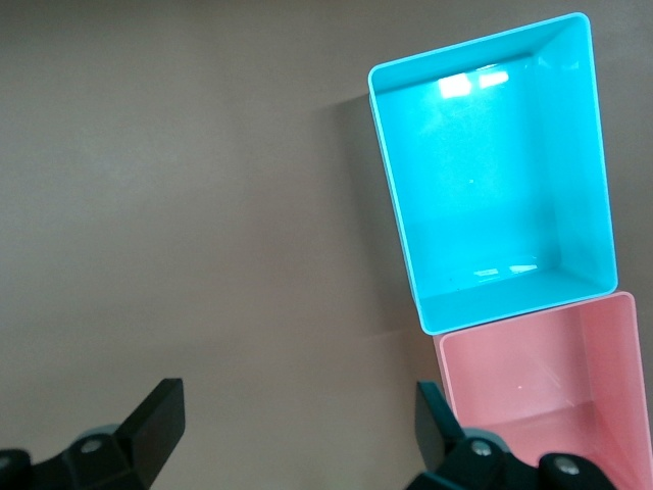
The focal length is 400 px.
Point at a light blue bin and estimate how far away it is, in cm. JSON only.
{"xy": [488, 125], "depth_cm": 53.0}
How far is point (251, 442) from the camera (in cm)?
61.4
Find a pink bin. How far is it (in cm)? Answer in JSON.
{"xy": [549, 380], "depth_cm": 59.3}
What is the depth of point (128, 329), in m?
0.583
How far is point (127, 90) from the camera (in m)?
0.526
